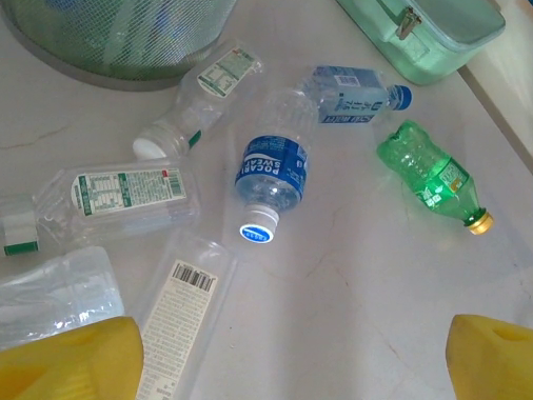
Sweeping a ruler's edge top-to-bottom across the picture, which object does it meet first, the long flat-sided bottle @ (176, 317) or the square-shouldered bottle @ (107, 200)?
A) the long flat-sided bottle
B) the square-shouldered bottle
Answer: B) the square-shouldered bottle
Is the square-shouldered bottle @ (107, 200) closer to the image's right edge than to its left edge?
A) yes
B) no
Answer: B) no
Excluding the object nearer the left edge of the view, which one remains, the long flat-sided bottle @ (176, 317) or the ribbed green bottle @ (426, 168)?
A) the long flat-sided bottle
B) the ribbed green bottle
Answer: B) the ribbed green bottle
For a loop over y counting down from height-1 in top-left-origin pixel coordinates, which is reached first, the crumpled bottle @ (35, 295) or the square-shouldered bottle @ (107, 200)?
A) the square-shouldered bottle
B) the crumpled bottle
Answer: B) the crumpled bottle
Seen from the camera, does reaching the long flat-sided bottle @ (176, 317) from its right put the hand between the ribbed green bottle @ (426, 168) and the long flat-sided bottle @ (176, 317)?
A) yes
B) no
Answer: A) yes
